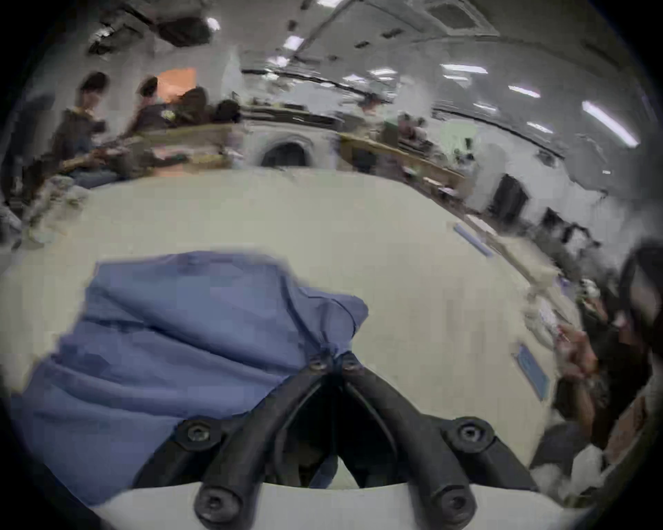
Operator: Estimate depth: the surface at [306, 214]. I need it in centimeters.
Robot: 40.1 cm.
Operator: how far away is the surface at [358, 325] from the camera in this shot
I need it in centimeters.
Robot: 21.9 cm.
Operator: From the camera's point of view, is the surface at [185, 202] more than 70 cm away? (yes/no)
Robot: No.
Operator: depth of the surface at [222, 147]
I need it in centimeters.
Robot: 103.9 cm.
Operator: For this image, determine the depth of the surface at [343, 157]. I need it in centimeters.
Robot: 123.6 cm.
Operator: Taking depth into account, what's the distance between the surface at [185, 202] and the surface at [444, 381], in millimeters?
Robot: 578 mm.
